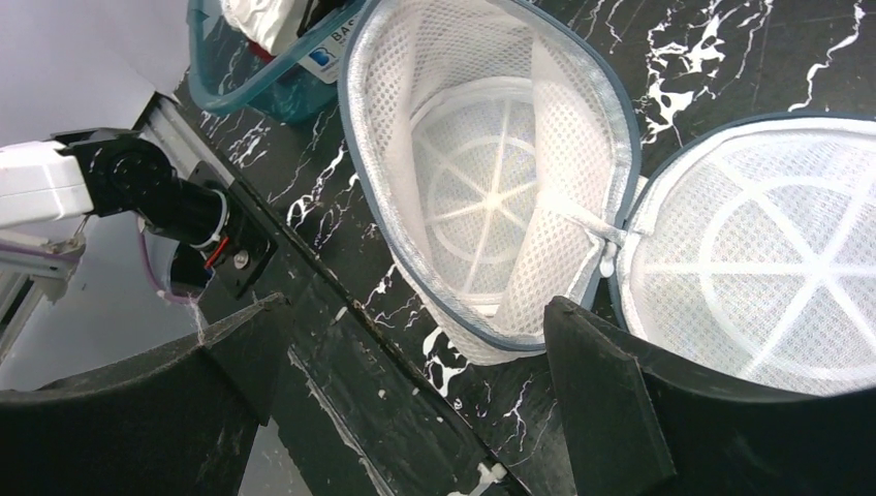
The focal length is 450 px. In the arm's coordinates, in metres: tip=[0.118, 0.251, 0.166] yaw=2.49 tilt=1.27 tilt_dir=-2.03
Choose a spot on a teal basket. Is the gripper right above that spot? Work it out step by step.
Teal basket: at (262, 78)
Going straight down, the gripper lands at: (484, 328)
Gap right in the image ≈ -0.190 m
Gap up in the image ≈ 0.223 m
Image right, in the arm's axes = (cos(yaw), sin(yaw)) = (cos(2.49), sin(2.49)) = (-0.795, 0.606)
Image up, in the arm's axes = (-sin(yaw), cos(yaw)) = (-0.606, -0.795)
Move = gap right × image right + gap up × image up = -0.190 × (-0.795, 0.606) + 0.223 × (-0.606, -0.795) = (0.016, -0.292) m
Target = tip + move = (0.118, 0.251) + (0.016, -0.292) = (0.134, -0.041) m
Distance to move = √(0.016² + (-0.292)²) = 0.292 m
Lined up (within 0.02 m)? 0.292 ≥ 0.02, so no
